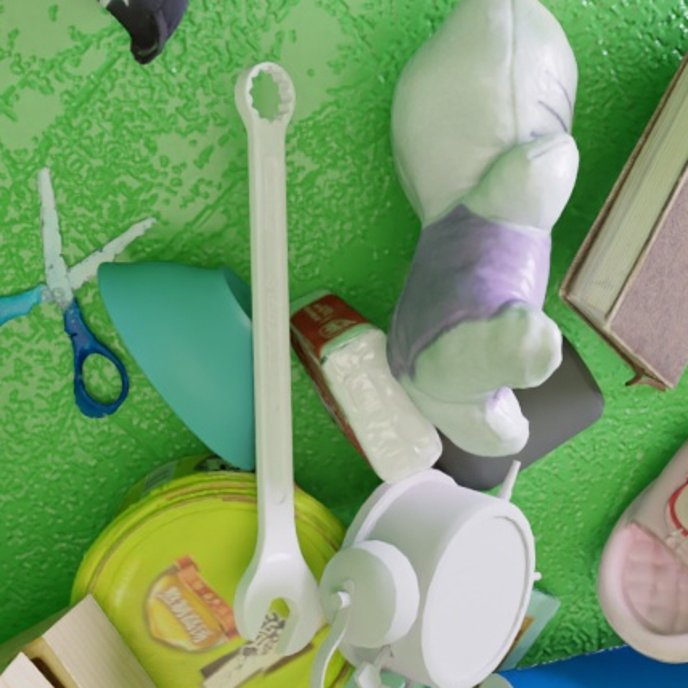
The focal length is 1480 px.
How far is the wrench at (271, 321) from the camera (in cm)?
68.0
